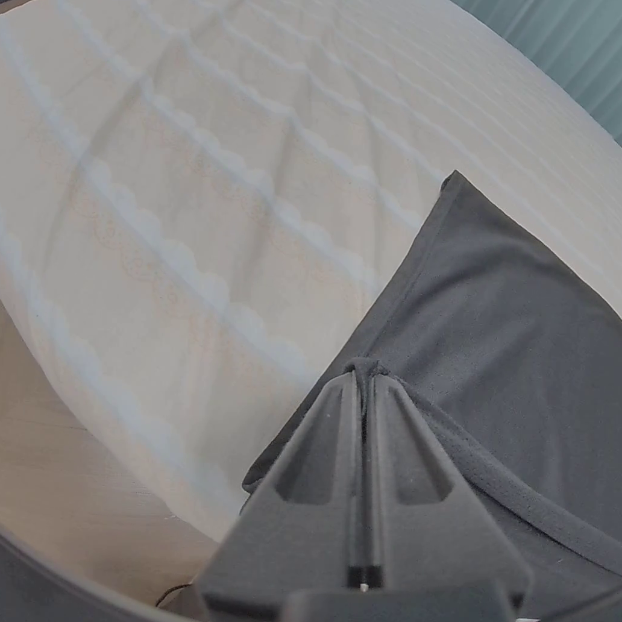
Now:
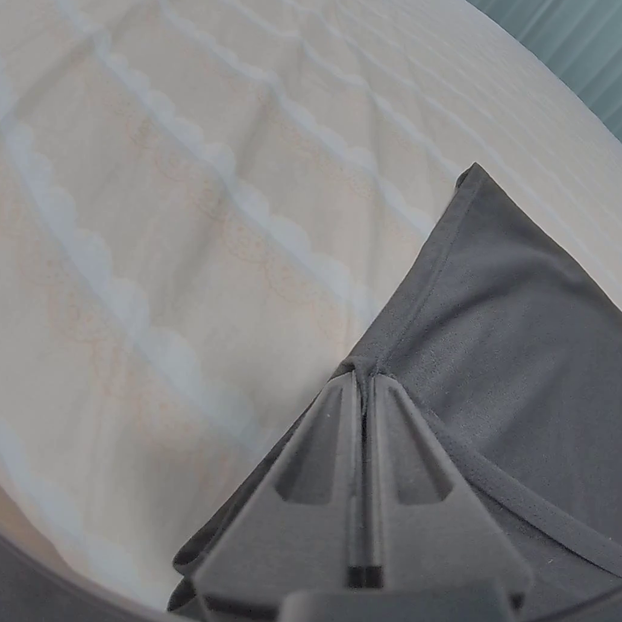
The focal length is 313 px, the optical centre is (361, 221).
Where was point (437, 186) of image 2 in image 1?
[425, 190]
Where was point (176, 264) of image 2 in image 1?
[242, 260]
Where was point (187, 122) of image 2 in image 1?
[231, 153]
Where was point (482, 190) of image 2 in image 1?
[461, 192]
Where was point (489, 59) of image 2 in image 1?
[473, 65]
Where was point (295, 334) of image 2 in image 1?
[327, 303]
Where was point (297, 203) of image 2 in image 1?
[320, 211]
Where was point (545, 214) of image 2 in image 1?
[520, 207]
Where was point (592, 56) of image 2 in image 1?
[577, 49]
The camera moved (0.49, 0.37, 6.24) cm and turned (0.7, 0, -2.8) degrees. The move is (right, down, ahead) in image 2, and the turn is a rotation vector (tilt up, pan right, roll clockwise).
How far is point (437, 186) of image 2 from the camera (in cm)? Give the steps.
In image 1: (425, 190)
Lens distortion: small
Corrected for the turn = (425, 190) rotated by (-0.7, 0, 2.8) degrees = (426, 197)
Parallax in x = 426 - 437 = -11 px
Pixels from centre = 426 - 361 = 65 px
Depth = (focal length * move right - pixels from centre * move ahead) / parallax = (313 * 0.49 - 65 * 6.24) / (-11) = (153.37 - 405.6) / (-11) = -252.23 / (-11) = 22.9 cm
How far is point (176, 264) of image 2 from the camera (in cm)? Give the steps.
In image 1: (242, 260)
Lens distortion: too large to triangulate
Depth by eye ≈ 12.0 cm
